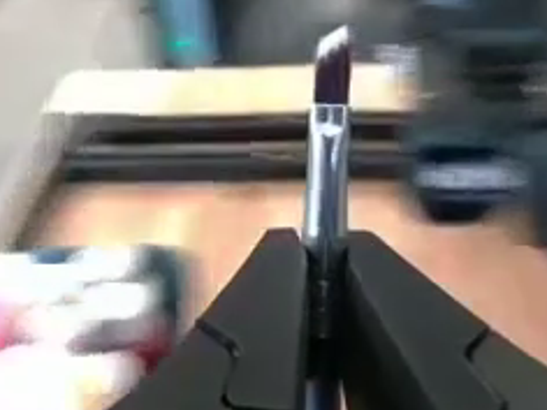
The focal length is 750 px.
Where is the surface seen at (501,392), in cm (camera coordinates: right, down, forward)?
(1.9, 1.6, 6.5)

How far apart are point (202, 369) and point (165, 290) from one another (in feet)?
1.235

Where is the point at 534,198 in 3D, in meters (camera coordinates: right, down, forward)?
(0.103, -0.003, 0.301)

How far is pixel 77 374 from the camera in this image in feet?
1.021

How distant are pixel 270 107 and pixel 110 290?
13.12 inches

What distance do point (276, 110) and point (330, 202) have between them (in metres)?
0.600

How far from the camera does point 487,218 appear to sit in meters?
0.330

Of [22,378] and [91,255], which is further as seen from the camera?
[91,255]

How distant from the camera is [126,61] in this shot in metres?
2.606

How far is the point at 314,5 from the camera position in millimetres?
2449

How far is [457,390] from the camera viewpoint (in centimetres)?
6.5

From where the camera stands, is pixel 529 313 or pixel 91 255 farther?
pixel 529 313

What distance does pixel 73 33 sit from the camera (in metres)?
2.813

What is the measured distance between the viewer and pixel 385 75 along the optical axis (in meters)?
0.718

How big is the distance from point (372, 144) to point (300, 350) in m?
0.572

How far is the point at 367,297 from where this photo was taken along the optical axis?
8.5cm

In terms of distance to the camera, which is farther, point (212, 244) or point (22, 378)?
point (212, 244)
